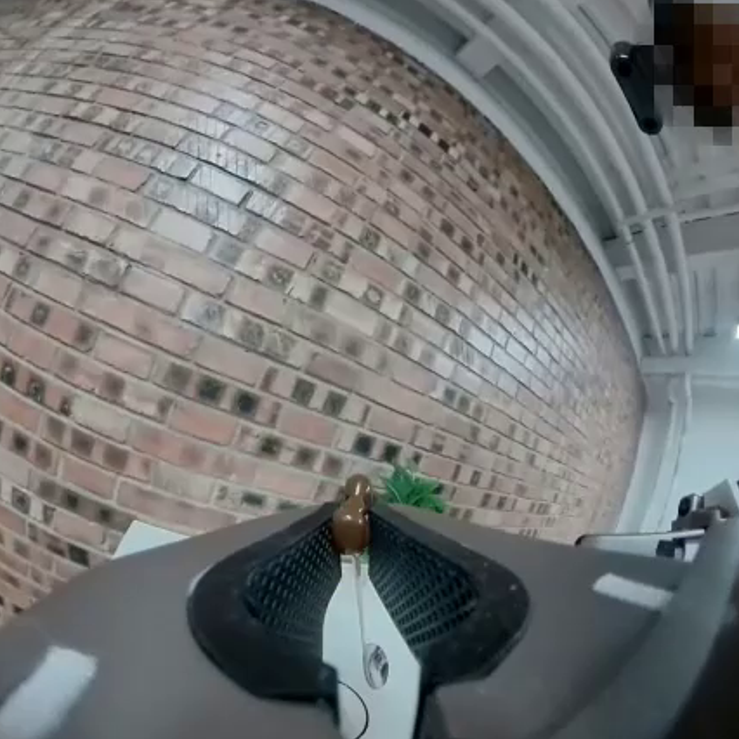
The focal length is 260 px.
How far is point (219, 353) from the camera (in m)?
0.425
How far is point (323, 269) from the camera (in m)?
0.490
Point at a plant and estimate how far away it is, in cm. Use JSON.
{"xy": [405, 488], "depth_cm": 48.5}
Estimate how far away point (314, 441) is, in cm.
50.4
